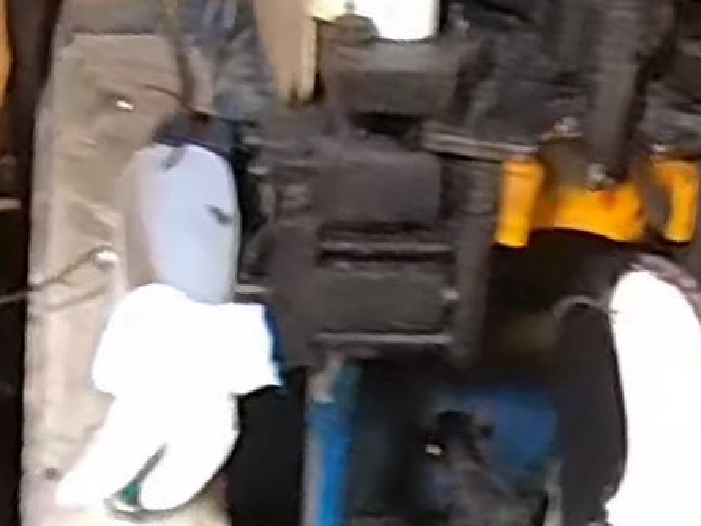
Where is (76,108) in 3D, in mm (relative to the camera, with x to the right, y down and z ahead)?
(-226, -128, 1022)

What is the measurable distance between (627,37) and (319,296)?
0.225 metres

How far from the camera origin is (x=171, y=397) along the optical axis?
70.1 cm

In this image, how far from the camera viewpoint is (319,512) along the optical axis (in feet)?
2.643

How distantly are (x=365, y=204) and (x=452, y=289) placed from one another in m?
0.072

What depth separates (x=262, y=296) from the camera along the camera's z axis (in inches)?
27.51

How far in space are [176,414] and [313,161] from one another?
166 mm

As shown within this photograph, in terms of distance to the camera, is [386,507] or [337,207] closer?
[337,207]

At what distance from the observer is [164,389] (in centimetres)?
70.1

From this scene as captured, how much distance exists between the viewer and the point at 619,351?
57.3 centimetres

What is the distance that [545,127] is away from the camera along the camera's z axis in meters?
0.725

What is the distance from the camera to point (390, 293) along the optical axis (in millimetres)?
706

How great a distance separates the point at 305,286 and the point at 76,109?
41.2 cm

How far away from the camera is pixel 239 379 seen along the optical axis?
0.703 meters

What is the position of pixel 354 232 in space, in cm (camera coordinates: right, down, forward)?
(0.2, -1.7, 68.6)

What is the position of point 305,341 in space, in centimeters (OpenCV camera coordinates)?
(-2.6, 4.5, 70.2)

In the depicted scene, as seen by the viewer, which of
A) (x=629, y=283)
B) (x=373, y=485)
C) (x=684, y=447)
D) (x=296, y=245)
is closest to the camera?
(x=684, y=447)

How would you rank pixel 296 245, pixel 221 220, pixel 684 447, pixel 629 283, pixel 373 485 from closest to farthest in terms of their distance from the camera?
1. pixel 684 447
2. pixel 629 283
3. pixel 296 245
4. pixel 221 220
5. pixel 373 485

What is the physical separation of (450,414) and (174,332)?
41.3 centimetres

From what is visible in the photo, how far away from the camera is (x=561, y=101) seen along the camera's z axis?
71.0cm

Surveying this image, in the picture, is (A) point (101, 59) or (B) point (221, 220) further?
(A) point (101, 59)

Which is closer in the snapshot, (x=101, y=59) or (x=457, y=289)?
(x=457, y=289)

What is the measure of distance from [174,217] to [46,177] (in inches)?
6.46
